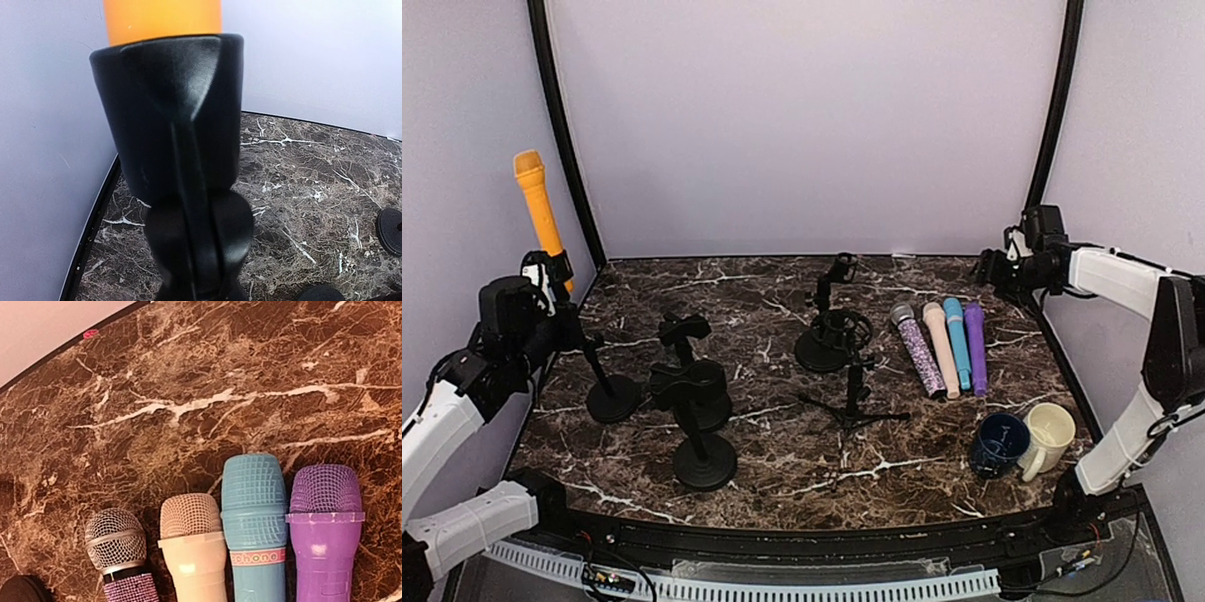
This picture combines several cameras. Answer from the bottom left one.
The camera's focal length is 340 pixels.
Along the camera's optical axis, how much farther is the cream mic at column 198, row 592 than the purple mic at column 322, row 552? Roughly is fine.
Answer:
3 cm
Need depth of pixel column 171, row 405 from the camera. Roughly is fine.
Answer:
30 cm
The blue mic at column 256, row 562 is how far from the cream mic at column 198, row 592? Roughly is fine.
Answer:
5 cm
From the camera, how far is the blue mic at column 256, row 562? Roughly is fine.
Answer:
20 cm
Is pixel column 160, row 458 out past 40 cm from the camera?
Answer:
no
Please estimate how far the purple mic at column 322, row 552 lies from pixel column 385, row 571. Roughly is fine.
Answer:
6 cm
